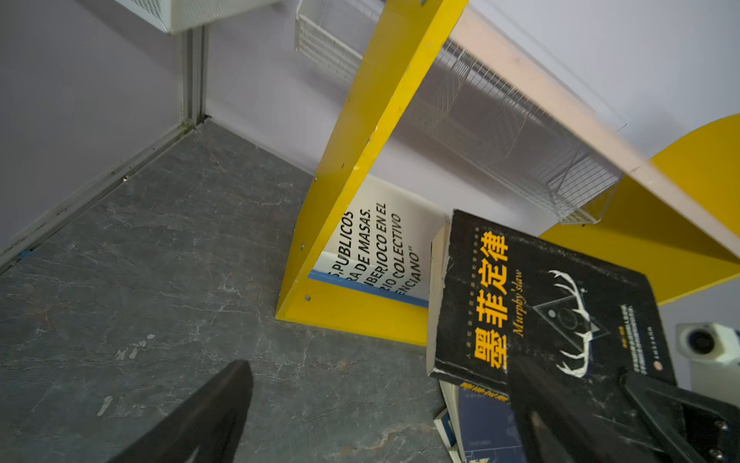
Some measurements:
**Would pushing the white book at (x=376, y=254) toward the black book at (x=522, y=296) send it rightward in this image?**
yes

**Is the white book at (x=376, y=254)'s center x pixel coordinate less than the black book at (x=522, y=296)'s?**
yes

